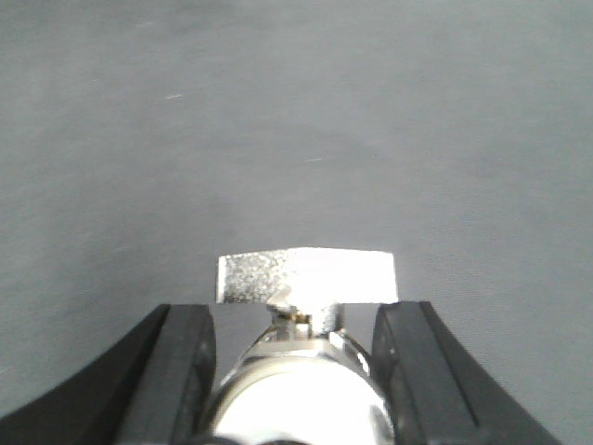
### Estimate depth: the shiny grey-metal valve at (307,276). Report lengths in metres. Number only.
0.108

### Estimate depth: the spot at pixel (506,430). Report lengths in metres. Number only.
0.071

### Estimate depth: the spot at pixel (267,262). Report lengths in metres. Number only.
0.109

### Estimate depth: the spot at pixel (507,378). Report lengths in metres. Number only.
0.361

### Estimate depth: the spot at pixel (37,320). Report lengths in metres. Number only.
0.378

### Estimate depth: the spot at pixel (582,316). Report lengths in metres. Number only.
0.383

